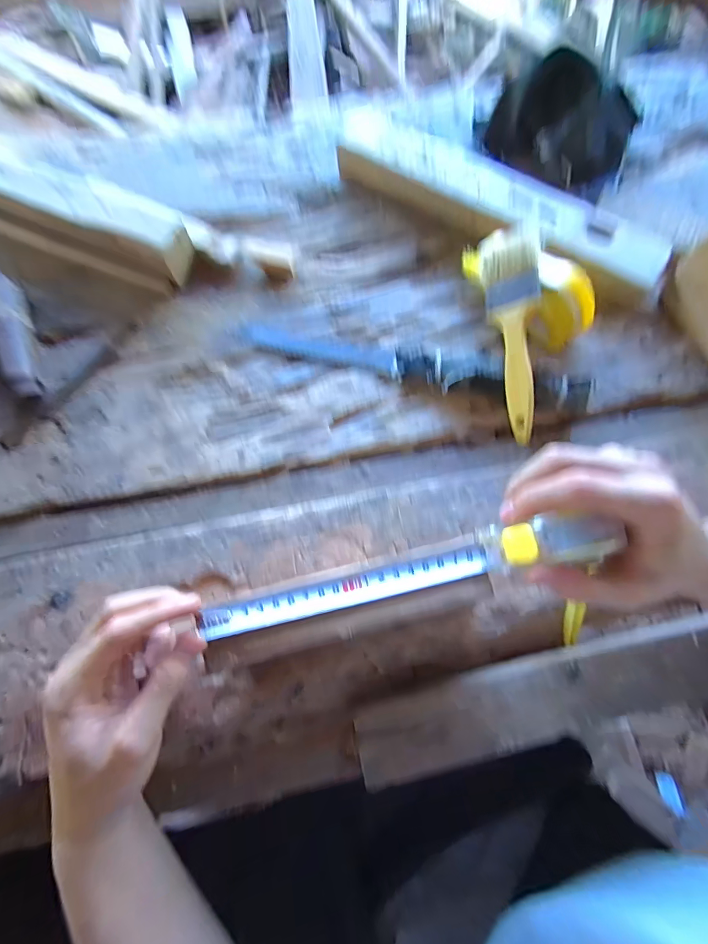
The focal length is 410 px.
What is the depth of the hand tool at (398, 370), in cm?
36.8
